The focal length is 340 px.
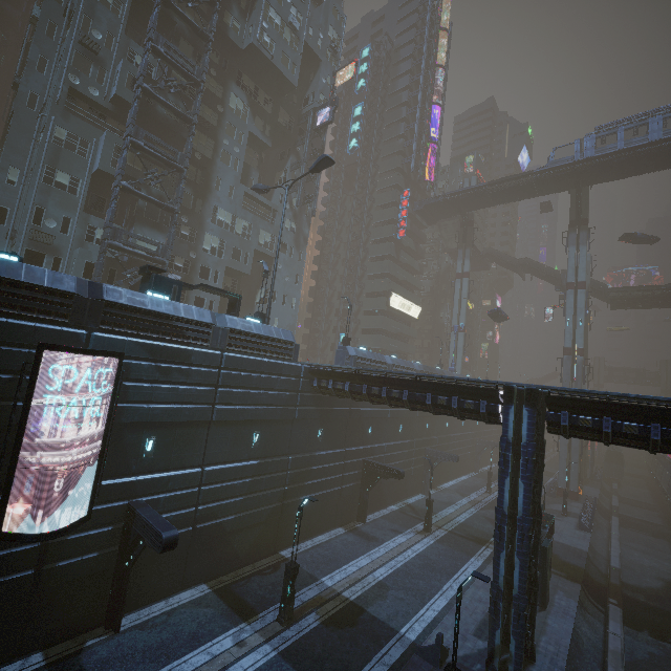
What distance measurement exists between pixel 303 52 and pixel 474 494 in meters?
55.1

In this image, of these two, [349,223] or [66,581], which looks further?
[349,223]

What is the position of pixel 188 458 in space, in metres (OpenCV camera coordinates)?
(-7.35, 6.15, 16.75)

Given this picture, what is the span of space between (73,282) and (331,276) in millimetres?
48412

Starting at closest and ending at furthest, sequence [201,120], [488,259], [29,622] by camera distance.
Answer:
[29,622] < [201,120] < [488,259]

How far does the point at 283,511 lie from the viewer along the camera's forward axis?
70.3ft

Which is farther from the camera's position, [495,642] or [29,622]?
[495,642]

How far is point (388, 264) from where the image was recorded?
173 feet

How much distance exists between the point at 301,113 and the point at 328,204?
20.5 metres

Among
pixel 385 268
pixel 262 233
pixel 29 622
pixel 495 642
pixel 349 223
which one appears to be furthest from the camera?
pixel 349 223

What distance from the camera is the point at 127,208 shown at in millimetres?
26391

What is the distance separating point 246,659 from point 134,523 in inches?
274

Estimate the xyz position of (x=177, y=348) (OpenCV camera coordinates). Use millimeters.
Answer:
(-7540, 626, 16031)

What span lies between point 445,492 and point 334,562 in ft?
71.8

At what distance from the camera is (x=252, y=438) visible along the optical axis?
19688 mm

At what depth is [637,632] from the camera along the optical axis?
19.6 meters

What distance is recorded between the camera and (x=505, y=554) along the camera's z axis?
46.5 ft

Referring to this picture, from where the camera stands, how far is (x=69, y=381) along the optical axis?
507 inches

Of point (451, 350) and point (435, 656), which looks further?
point (451, 350)

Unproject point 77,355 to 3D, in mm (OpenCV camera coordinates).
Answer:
(-10062, 796, 13062)

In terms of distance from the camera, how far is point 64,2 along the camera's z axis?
85.5 ft

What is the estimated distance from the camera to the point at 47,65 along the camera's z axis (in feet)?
83.3

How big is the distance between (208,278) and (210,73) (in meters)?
19.6
